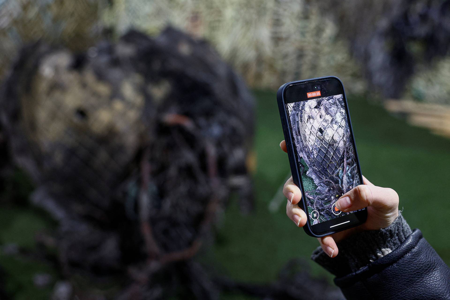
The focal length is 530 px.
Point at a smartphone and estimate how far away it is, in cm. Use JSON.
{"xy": [321, 151], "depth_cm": 50.1}
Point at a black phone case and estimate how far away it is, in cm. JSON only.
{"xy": [293, 154], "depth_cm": 48.7}
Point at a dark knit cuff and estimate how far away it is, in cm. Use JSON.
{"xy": [364, 248], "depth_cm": 51.1}
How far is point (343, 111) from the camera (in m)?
0.524
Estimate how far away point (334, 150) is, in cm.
50.7
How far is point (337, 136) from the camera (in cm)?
51.1
